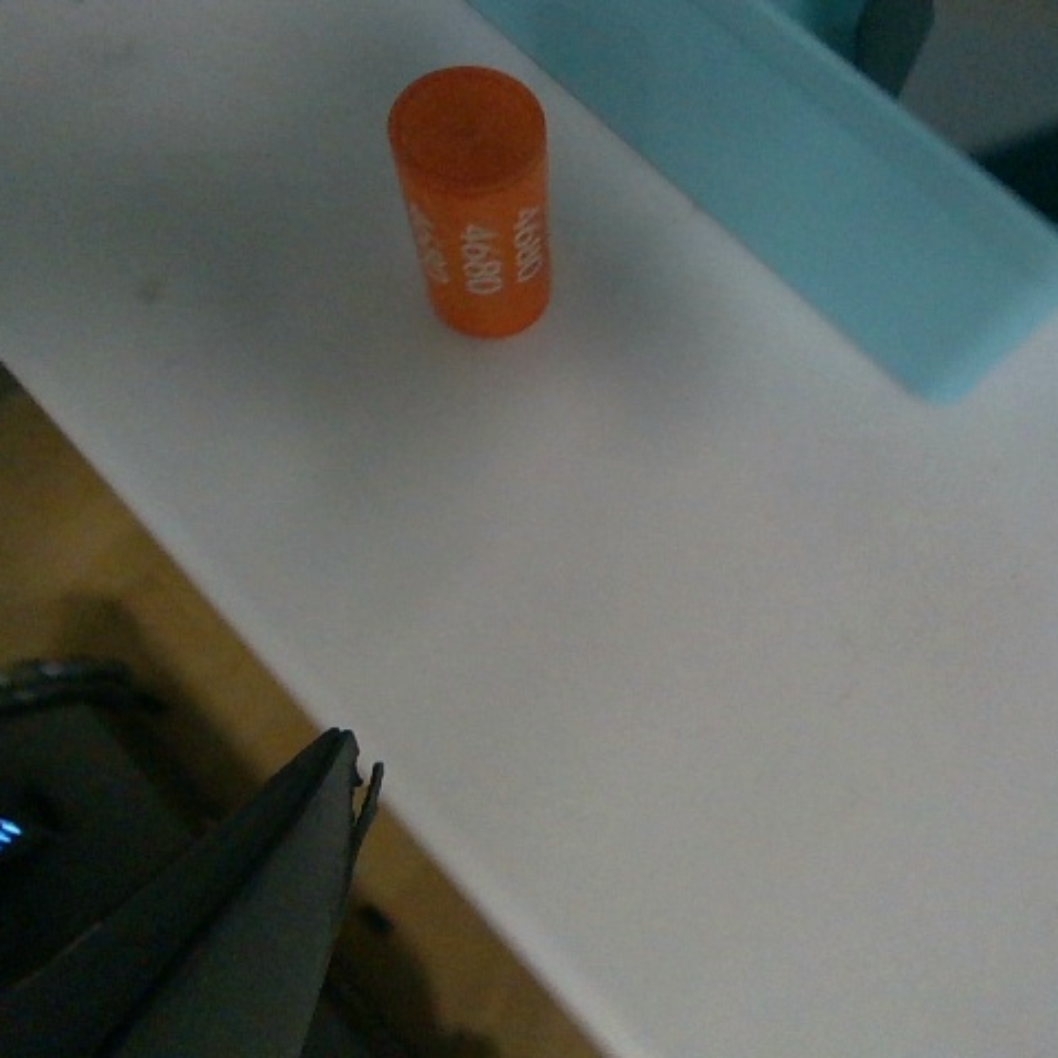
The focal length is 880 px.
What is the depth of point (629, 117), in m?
0.334
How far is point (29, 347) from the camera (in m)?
0.308
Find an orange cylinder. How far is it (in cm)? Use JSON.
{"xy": [466, 126], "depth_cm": 25.2}
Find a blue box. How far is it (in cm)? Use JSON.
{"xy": [741, 98], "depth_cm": 27.3}
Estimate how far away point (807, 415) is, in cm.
32.7
